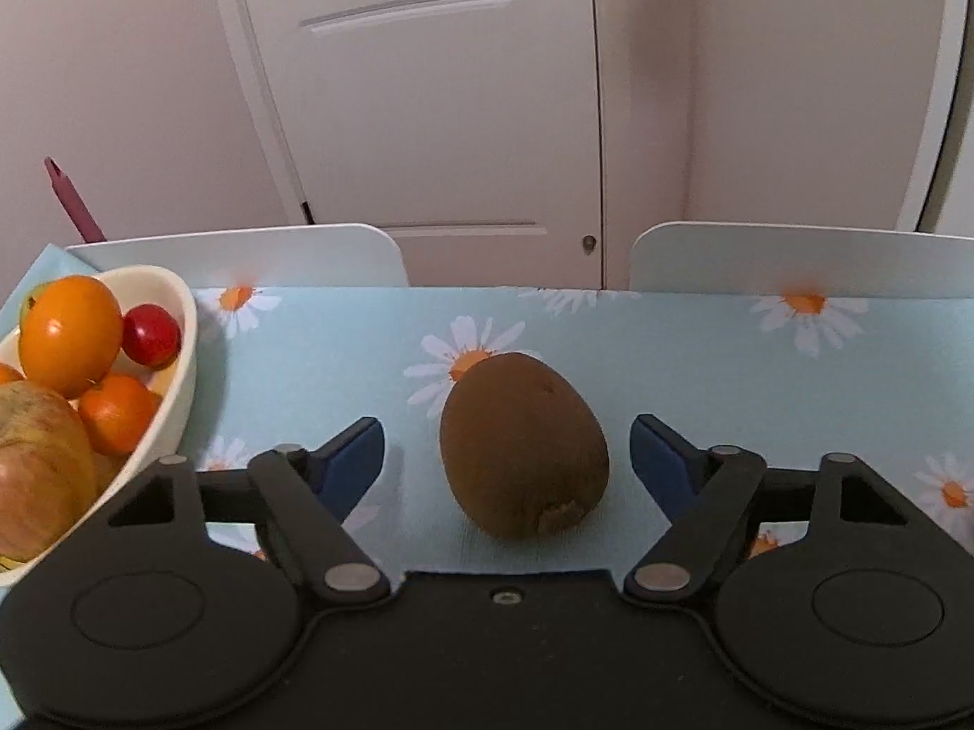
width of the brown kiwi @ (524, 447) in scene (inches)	1.9
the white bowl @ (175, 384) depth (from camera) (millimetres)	171
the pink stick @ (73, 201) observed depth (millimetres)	368
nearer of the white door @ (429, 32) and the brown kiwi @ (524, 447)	brown kiwi
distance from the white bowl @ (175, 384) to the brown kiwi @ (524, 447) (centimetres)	13.5
